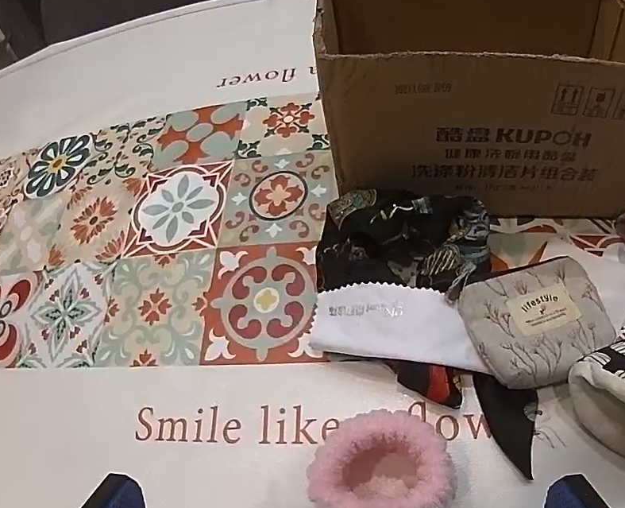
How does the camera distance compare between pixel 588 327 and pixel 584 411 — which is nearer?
pixel 584 411

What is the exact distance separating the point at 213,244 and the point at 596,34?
0.378 meters

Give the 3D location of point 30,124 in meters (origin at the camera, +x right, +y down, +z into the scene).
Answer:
(-0.394, -0.197, 0.592)

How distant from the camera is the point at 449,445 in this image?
0.276 metres

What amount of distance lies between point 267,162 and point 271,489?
280 millimetres

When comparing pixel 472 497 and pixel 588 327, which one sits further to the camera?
pixel 588 327

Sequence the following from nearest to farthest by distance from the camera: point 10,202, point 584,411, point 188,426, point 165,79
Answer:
point 584,411, point 188,426, point 10,202, point 165,79

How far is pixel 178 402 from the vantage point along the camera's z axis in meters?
0.324

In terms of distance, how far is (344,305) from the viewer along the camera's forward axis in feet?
1.025

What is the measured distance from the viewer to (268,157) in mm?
445

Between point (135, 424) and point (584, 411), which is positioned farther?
point (135, 424)

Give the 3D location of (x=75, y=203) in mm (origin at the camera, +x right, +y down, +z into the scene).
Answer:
(-246, -60, 467)

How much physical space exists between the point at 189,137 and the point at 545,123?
0.342 metres

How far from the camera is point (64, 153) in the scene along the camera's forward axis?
1.723 ft

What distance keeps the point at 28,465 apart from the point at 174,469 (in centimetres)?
13.7

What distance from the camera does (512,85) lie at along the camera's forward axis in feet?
0.840

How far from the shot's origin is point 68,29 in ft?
2.387

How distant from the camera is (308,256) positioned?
1.225ft

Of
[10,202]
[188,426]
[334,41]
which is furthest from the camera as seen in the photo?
[10,202]

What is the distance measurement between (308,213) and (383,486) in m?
0.219

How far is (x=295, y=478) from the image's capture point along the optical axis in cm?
28.2

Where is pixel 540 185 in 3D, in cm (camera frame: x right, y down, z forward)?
(16.2, -5.4, 32.6)

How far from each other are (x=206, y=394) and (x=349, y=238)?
0.474 feet
